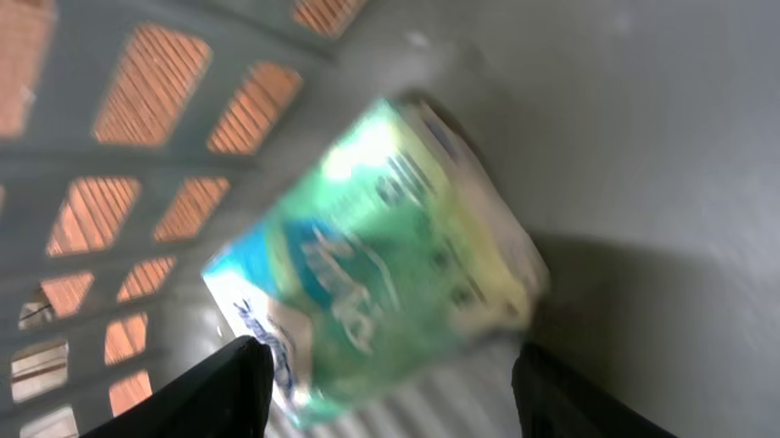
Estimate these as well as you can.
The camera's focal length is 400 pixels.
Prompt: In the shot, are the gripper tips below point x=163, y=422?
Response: no

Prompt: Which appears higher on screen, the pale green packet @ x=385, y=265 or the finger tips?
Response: the pale green packet @ x=385, y=265

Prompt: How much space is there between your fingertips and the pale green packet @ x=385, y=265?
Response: around 2.8 centimetres

